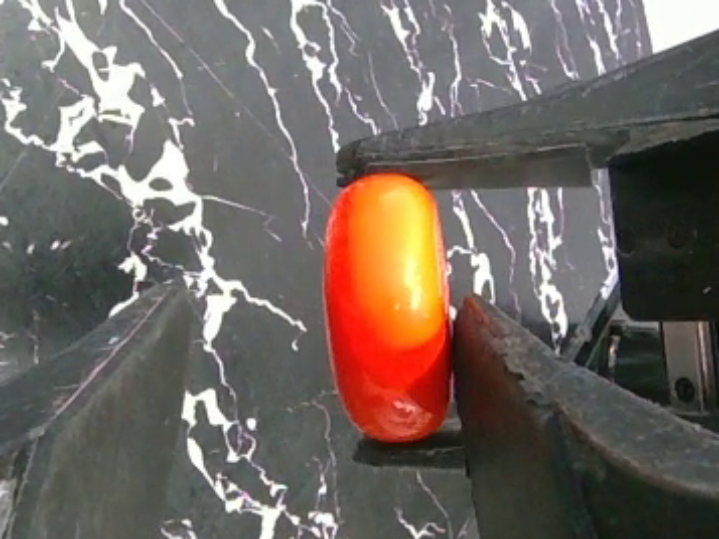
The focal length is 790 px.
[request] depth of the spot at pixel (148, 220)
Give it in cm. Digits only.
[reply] 25.4
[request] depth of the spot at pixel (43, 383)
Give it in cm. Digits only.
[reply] 9.4
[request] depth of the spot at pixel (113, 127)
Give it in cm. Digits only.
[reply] 24.3
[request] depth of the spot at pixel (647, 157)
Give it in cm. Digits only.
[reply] 18.2
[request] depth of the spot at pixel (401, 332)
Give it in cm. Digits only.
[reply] 12.8
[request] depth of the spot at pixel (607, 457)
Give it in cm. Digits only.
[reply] 7.4
